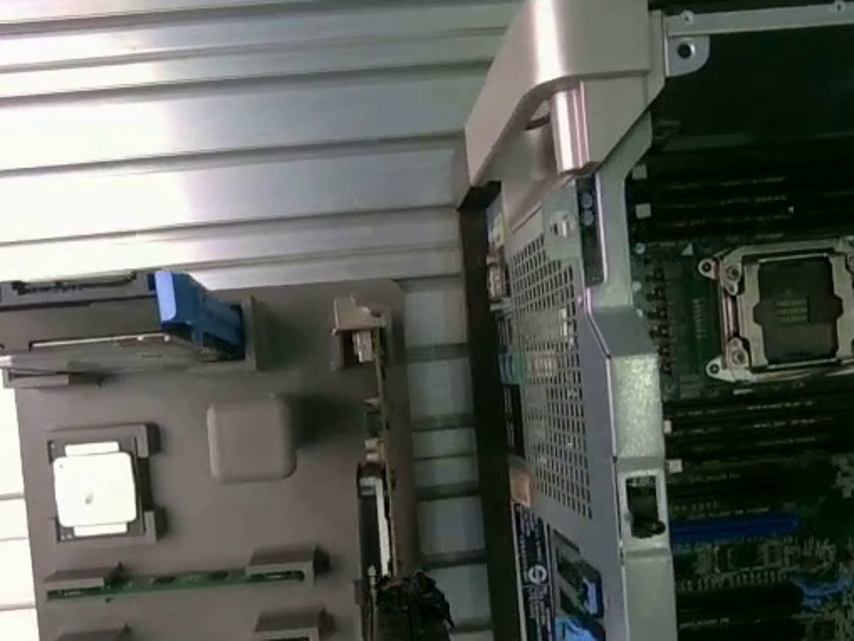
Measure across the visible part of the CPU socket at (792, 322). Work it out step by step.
Real size ~ 7.4 cm
Edge pixels: (787, 244), (797, 378)
Apparent size = sqrt((797 - 787)**2 + (378 - 244)**2) = 134 px
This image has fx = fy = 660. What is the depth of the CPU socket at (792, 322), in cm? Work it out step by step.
Distance = focal length * real size / apparent size = 660 * 7.4 / 134 = 36.4 cm
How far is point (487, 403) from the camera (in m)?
0.363
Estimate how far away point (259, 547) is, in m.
0.372
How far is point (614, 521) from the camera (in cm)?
21.5
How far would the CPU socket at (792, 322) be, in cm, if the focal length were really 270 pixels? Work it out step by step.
Distance = focal length * real size / apparent size = 270 * 7.4 / 134 = 14.9 cm
